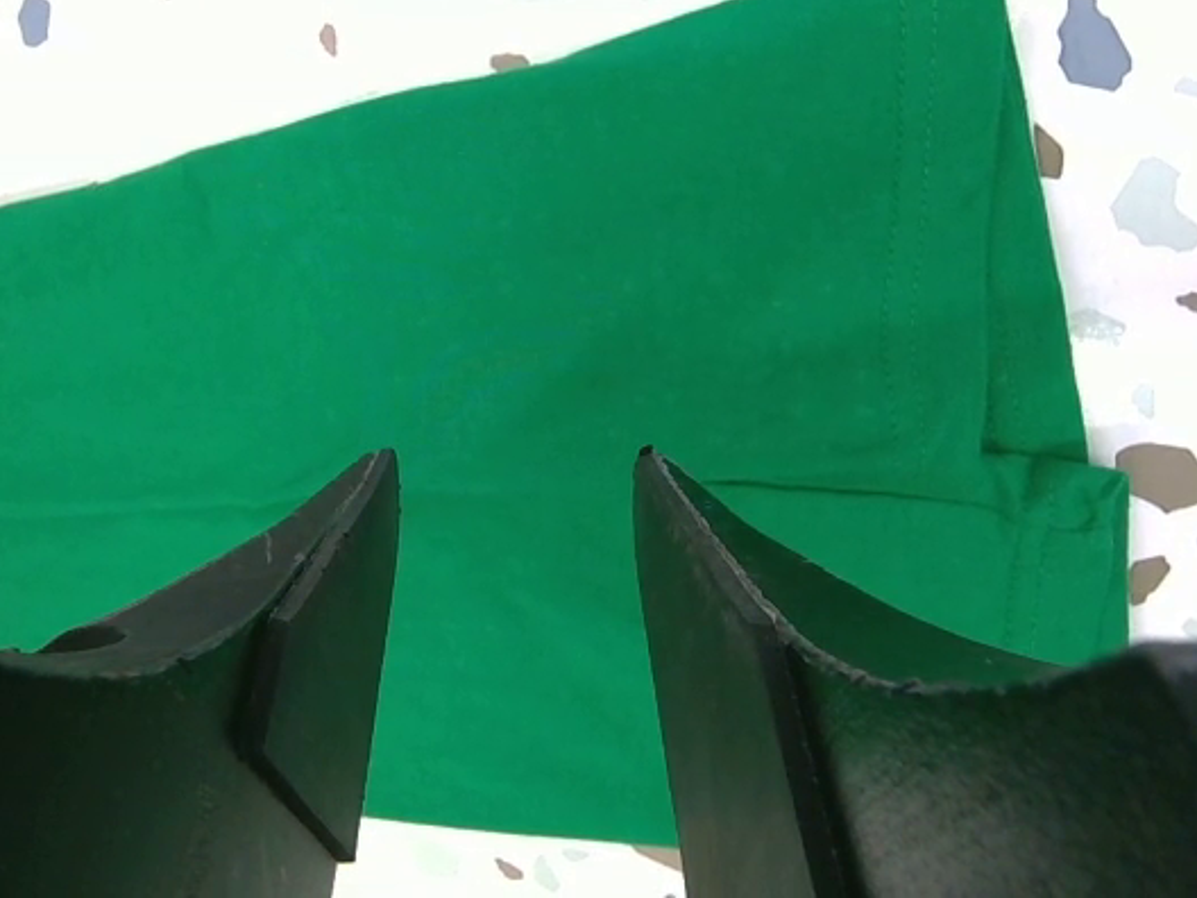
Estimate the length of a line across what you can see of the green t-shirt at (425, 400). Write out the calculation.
Physical span ~ 22.2 cm
Edges: (343, 110), (548, 830)
Span in the image = sqrt((548 - 343)**2 + (830 - 110)**2) = 749 px
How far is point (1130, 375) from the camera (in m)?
0.202
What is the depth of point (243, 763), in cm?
6.8
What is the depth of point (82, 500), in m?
0.287
